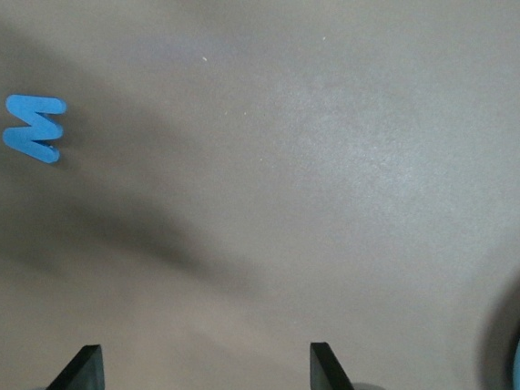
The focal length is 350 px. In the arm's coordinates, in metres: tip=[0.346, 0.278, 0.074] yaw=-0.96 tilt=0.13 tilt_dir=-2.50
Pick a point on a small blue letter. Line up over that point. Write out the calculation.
Small blue letter: at (26, 138)
Spot straight below the gripper: (213, 276)
Offset right in the picture: about -0.110 m
Offset up in the picture: about 0.095 m
Picture right, in the arm's axes = (cos(yaw), sin(yaw)) = (cos(-0.96), sin(-0.96)) = (0.574, -0.819)
Picture up, in the arm's axes = (-sin(yaw), cos(yaw)) = (0.819, 0.574)
Move = offset right * picture right + offset up * picture up = -0.110 * (0.574, -0.819) + 0.095 * (0.819, 0.574) = (0.015, 0.145) m
Goal = tip + move = (0.346, 0.278) + (0.015, 0.145) = (0.361, 0.423) m
Length of the move = sqrt(0.015^2 + 0.145^2) = 0.146 m
Lined up already (within 0.02 m)? 0.146 >= 0.02, so no
